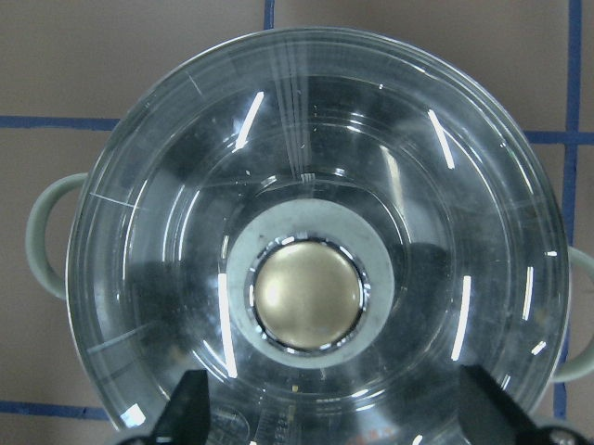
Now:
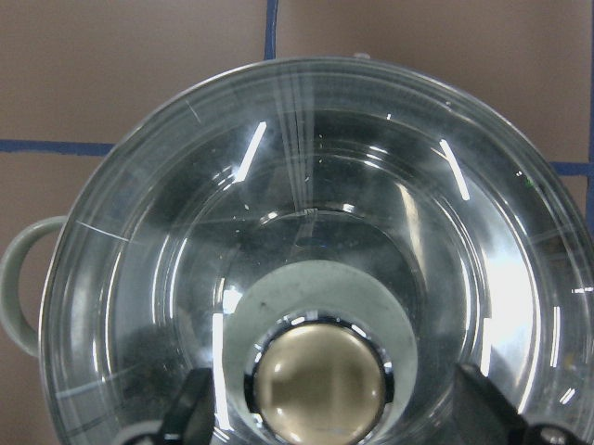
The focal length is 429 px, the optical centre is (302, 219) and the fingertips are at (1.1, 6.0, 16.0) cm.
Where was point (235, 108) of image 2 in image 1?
[233, 77]
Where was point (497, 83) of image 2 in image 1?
[480, 56]
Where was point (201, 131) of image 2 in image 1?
[201, 100]
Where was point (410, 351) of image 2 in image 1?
[387, 275]
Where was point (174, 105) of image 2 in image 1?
[174, 76]
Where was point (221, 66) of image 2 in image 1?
[220, 39]
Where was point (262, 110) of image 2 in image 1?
[259, 77]
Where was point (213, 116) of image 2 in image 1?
[212, 85]
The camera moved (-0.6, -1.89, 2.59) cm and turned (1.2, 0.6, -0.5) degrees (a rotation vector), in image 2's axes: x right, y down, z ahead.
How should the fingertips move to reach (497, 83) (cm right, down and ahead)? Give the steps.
Match in image 1: (480, 56)
Lens distortion: small
With the camera's turn undone = (480, 56) rotated by (-1.2, -0.6, 0.5) degrees = (475, 68)
Parallax in x = 475 − 497 = -22 px
Pixels from centre = 475 − 302 = 173 px
Depth = (focal length × move right − pixels from centre × move ahead) / parallax = (429 × (-0.6) − 173 × 2.59) / (-22) = (-257.4 − 448.07) / (-22) = -705.47 / (-22) = 32.1 cm
Right of the camera = (x − centre x) × depth / focal length = (497 − 302) × 32.1 / 429 = 14.6 cm
Down from the camera = (y − centre y) × depth / focal length = (83 − 219) × 32.1 / 429 = -10.2 cm
Offset = (right, down, depth) − fingertips = (14.6, -10.2, 32.1) − (1.1, 6.0, 16.0) = (13.5, -16.2, 16.1) cm
Is that point where the fingertips would close? no
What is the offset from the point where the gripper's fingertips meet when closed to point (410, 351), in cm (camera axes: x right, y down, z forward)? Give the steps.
Match in image 1: (387, 275)
Lens distortion: small
With the camera's turn undone = (387, 275) rotated by (-1.2, -0.6, 0.5) degrees = (382, 285)
Parallax in y = 285 − 351 = -66 px
Pixels from centre = 285 − 219 = 66 px
Depth = (focal length × move down − pixels from centre × move ahead) / parallax = (429 × (-1.89) − 66 × 2.59) / (-66) = (-810.81 − 170.94) / (-66) = -981.75 / (-66) = 14.9 cm
Right of the camera = (x − centre x) × depth / focal length = (410 − 302) × 14.9 / 429 = 3.8 cm
Down from the camera = (y − centre y) × depth / focal length = (351 − 219) × 14.9 / 429 = 4.6 cm
Offset = (right, down, depth) − fingertips = (3.8, 4.6, 14.9) − (1.1, 6.0, 16.0) = (2.7, -1.4, -1.1) cm
Is that point where the fingertips would close? maybe
